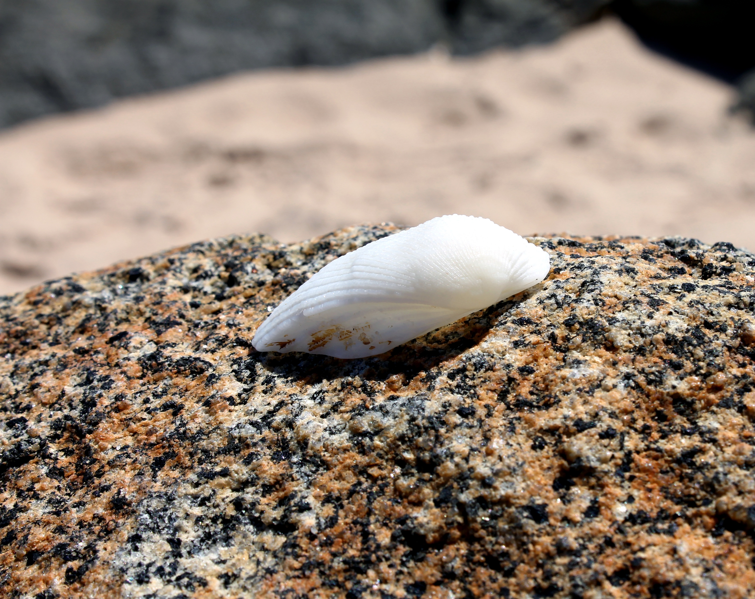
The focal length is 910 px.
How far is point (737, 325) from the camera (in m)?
0.12
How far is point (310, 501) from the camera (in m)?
0.12
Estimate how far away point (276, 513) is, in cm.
11.8
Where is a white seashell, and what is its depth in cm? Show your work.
Pixel: (404, 289)
Edges: (252, 341), (535, 246)
Size in the image = sqrt((535 - 252)**2 + (341 - 246)**2) = 299 px
Actual size ~ 4.3 cm
Depth = focal length * actual size / size in the image = 910 * 4.3 / 299 = 13.1 cm
